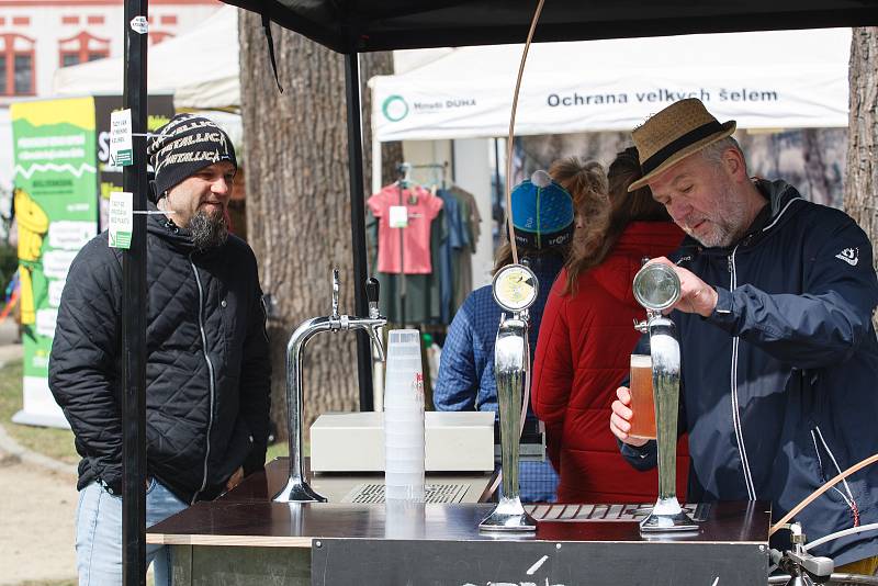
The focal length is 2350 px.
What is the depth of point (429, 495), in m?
5.012
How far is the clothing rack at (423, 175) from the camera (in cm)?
1960.9
